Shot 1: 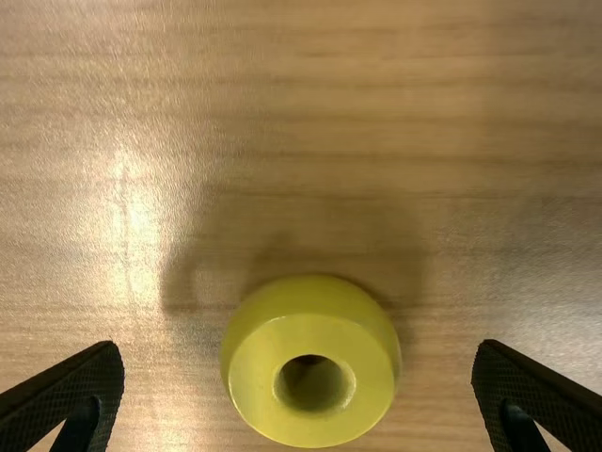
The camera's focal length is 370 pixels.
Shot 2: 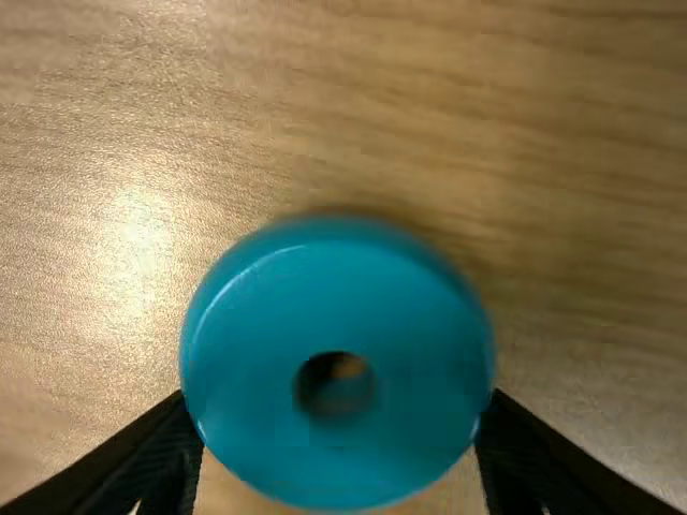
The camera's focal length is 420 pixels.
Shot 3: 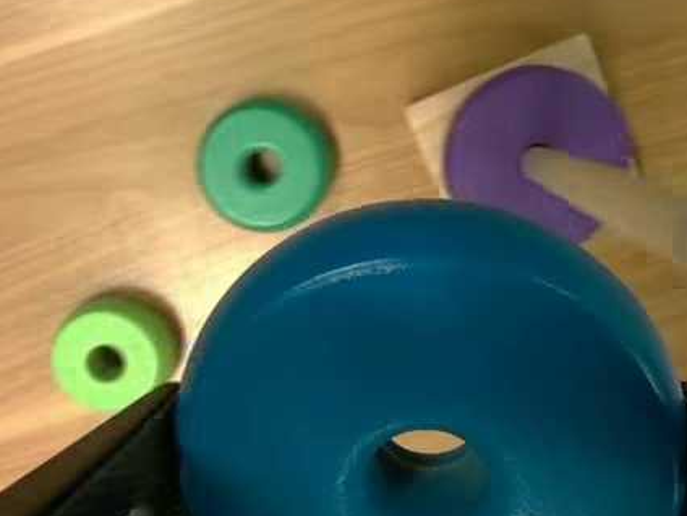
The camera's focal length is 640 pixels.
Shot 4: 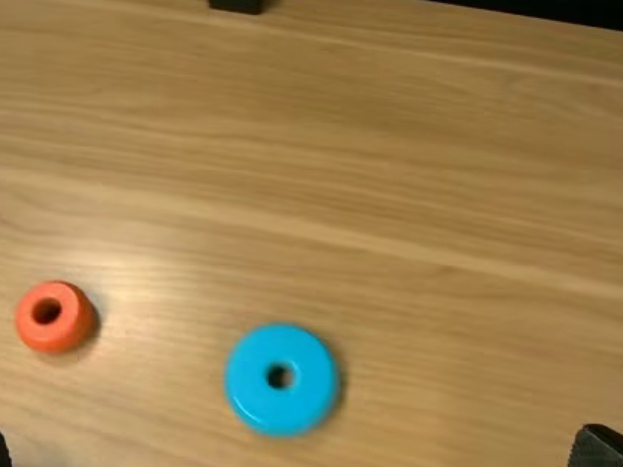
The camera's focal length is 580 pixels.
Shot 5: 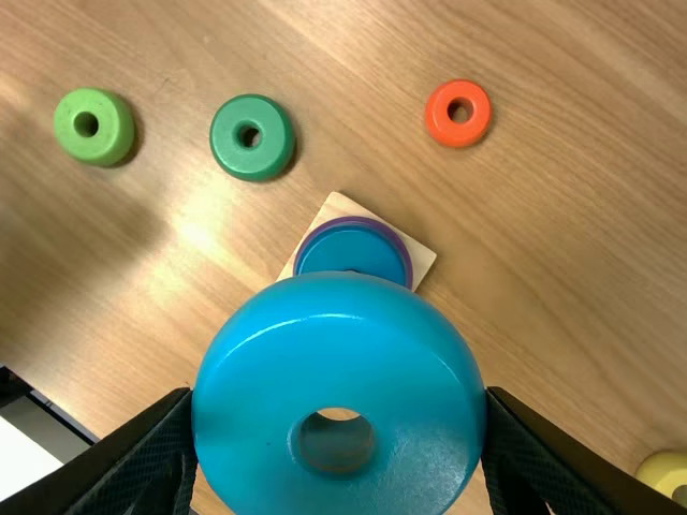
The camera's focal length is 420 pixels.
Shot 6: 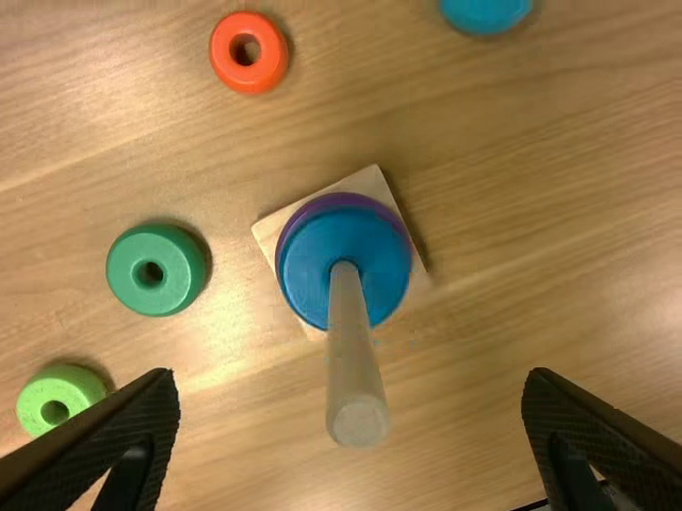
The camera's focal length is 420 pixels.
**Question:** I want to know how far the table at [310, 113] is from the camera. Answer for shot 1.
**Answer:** It's about 9.1 cm away.

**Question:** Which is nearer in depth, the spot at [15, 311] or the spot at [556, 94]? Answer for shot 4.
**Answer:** Closer: the spot at [15, 311]

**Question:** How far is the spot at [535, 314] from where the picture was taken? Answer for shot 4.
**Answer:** Around 35.7 cm.

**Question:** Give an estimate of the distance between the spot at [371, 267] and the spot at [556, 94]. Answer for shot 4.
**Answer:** 20.2 cm

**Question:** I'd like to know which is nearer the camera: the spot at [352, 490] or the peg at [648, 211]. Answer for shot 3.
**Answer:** The closer one is the spot at [352, 490].

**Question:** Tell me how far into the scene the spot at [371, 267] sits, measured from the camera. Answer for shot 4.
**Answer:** Somewhere near 36.9 cm.

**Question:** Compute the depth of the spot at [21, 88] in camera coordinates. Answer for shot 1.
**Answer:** It's 9.1 cm away.

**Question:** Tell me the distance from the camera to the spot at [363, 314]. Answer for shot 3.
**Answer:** Around 7.4 cm.

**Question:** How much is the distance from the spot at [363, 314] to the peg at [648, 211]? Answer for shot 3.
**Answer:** approx 7.6 cm

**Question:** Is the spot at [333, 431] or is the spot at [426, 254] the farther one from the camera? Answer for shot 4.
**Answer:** I'd go with the spot at [426, 254].

